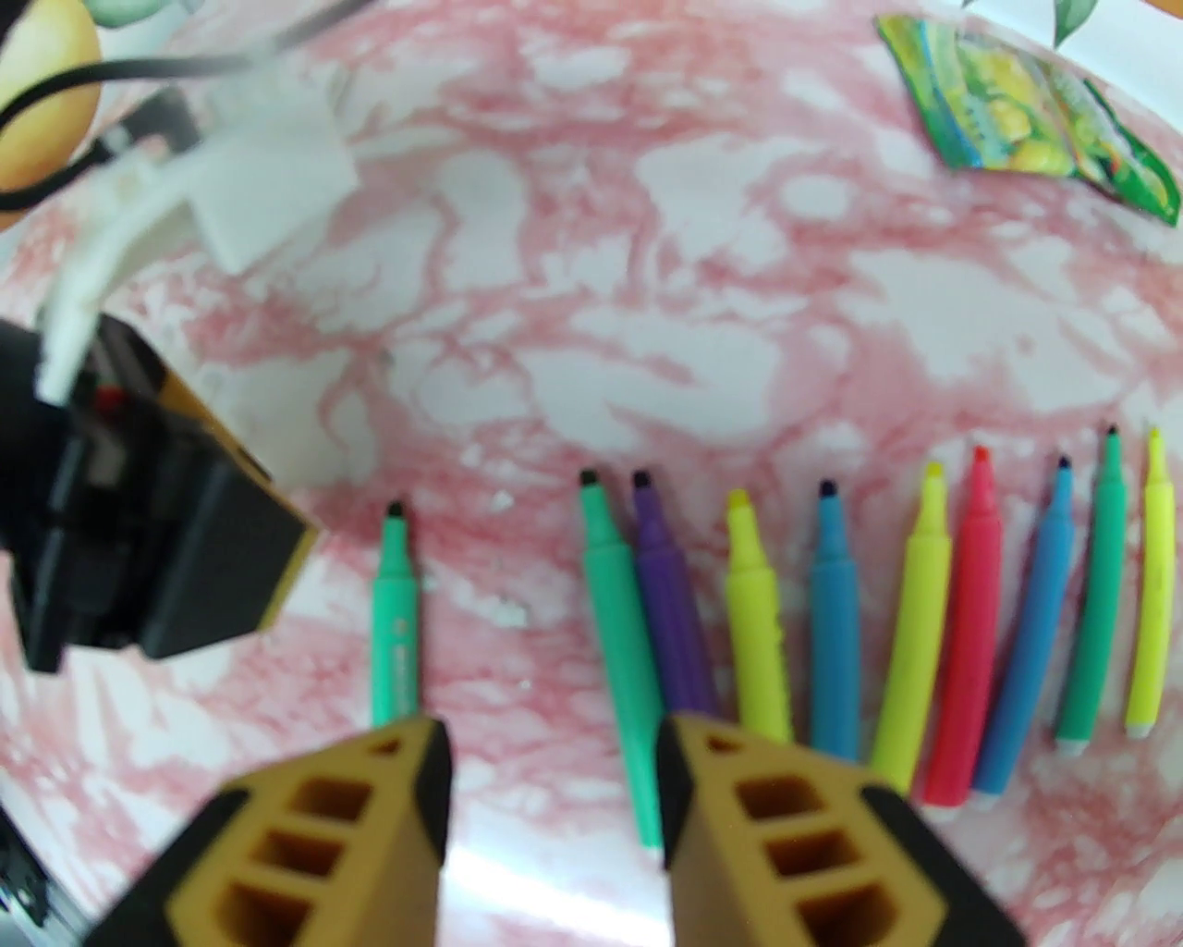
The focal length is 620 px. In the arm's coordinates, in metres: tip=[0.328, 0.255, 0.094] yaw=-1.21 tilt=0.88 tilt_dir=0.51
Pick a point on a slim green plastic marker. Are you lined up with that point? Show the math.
Slim green plastic marker: at (610, 567)
Spot straight below the gripper: (615, 724)
Error right in the image ≈ 0.000 m
Error up in the image ≈ 0.046 m
Image right, in the arm's axes = (cos(yaw), sin(yaw)) = (cos(-1.21), sin(-1.21)) = (0.353, -0.936)
Image up, in the arm's axes = (-sin(yaw), cos(yaw)) = (0.936, 0.353)
Move = error right × image right + error up × image up = 0.000 × (0.353, -0.936) + 0.046 × (0.936, 0.353) = (0.043, 0.016) m
Target = tip + move = (0.328, 0.255) + (0.043, 0.016) = (0.371, 0.271) m
Length of the move = √(0.043² + 0.016²) = 0.046 m
Lined up (within 0.02 m)? 0.046 ≥ 0.02, so no
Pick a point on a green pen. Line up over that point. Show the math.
Green pen: at (396, 590)
Spot straight below the gripper: (615, 724)
Error right in the image ≈ -0.068 m
Error up in the image ≈ 0.042 m
Image right, in the arm's axes = (cos(yaw), sin(yaw)) = (cos(-1.21), sin(-1.21)) = (0.353, -0.936)
Image up, in the arm's axes = (-sin(yaw), cos(yaw)) = (0.936, 0.353)
Move = error right × image right + error up × image up = -0.068 × (0.353, -0.936) + 0.042 × (0.936, 0.353) = (0.015, 0.078) m
Target = tip + move = (0.328, 0.255) + (0.015, 0.078) = (0.343, 0.333) m
Length of the move = √(0.015² + 0.078²) = 0.079 m
Lined up before the move (within 0.02 m)? 0.079 ≥ 0.02, so no
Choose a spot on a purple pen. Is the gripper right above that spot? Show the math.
Purple pen: at (667, 593)
Spot straight below the gripper: (615, 724)
Error right in the image ≈ 0.016 m
Error up in the image ≈ 0.038 m
Image right, in the arm's axes = (cos(yaw), sin(yaw)) = (cos(-1.21), sin(-1.21)) = (0.353, -0.936)
Image up, in the arm's axes = (-sin(yaw), cos(yaw)) = (0.936, 0.353)
Move = error right × image right + error up × image up = 0.016 × (0.353, -0.936) + 0.038 × (0.936, 0.353) = (0.041, -0.002) m
Target = tip + move = (0.328, 0.255) + (0.041, -0.002) = (0.369, 0.253) m
Length of the move = √(0.041² + (-0.002)²) = 0.041 m
Lined up (within 0.02 m)? 0.041 ≥ 0.02, so no
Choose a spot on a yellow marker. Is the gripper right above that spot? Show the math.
Yellow marker: at (930, 547)
Spot straight below the gripper: (615, 724)
Error right in the image ≈ 0.098 m
Error up in the image ≈ 0.042 m
Image right, in the arm's axes = (cos(yaw), sin(yaw)) = (cos(-1.21), sin(-1.21)) = (0.353, -0.936)
Image up, in the arm's axes = (-sin(yaw), cos(yaw)) = (0.936, 0.353)
Move = error right × image right + error up × image up = 0.098 × (0.353, -0.936) + 0.042 × (0.936, 0.353) = (0.074, -0.077) m
Target = tip + move = (0.328, 0.255) + (0.074, -0.077) = (0.402, 0.178) m
Length of the move = √(0.074² + (-0.077)²) = 0.107 m
Lined up (within 0.02 m)? 0.107 ≥ 0.02, so no
